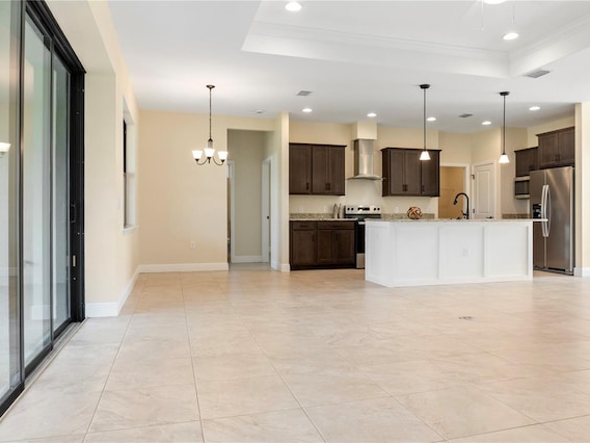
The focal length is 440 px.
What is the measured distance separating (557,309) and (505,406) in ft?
9.65

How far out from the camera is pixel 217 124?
7.92 metres

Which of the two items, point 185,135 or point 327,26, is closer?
point 327,26

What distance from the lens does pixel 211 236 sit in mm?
7889

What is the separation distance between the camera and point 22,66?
2.52 metres

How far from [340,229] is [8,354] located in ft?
21.0

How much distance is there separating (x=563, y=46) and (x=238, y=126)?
510 cm

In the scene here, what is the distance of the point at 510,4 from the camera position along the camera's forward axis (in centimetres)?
438

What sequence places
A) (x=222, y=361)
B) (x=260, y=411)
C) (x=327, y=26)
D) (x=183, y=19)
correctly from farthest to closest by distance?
(x=327, y=26) > (x=183, y=19) > (x=222, y=361) > (x=260, y=411)

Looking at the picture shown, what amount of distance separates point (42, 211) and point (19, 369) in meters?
1.20

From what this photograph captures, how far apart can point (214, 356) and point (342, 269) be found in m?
5.31

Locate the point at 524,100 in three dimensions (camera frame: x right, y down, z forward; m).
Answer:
(3.60, -1.90, 6.93)

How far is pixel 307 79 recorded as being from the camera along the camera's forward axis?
590cm

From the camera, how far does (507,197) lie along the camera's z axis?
9105mm

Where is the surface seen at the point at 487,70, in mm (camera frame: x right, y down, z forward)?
(2514, -1971, 5748)

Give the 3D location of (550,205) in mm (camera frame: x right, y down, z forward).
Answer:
(4433, -280, 7647)

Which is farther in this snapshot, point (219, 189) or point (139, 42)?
point (219, 189)

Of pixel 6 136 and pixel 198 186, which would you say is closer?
pixel 6 136

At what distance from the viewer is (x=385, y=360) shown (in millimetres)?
2995

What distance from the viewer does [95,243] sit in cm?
431

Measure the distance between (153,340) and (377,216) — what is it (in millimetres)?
6107

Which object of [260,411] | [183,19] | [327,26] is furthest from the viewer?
[327,26]

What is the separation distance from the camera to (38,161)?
10.3ft
